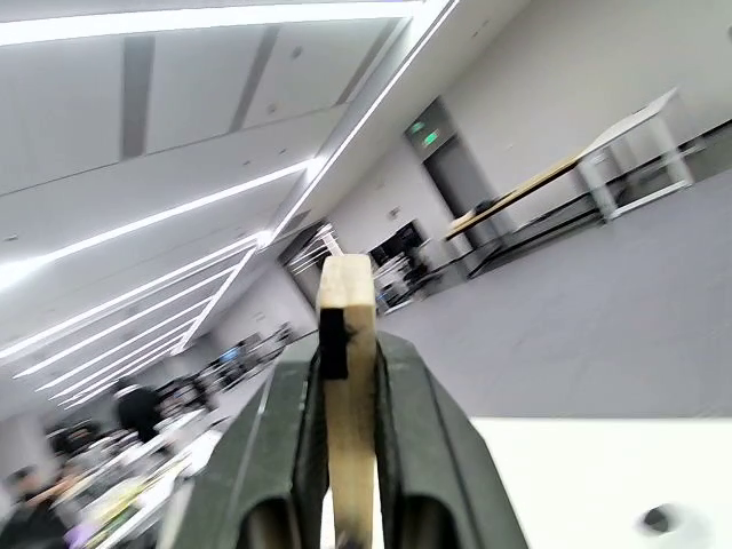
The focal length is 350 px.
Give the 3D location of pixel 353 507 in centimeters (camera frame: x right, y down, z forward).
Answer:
(-0.2, 5.5, 9.4)

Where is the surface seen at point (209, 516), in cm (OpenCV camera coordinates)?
(-2.2, 3.1, 5.1)

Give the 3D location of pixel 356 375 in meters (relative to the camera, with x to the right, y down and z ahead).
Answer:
(-0.001, 0.017, 0.081)

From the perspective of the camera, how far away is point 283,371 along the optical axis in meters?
0.076

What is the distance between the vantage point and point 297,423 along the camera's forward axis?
6.3 centimetres

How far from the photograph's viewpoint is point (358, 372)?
81 millimetres

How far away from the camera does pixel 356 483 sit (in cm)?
9.1

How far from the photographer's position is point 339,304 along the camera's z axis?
76mm

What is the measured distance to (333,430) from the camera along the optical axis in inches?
3.34

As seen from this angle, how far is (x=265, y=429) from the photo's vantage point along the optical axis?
0.202 feet

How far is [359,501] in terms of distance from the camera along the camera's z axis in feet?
0.305

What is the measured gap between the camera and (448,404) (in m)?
0.068
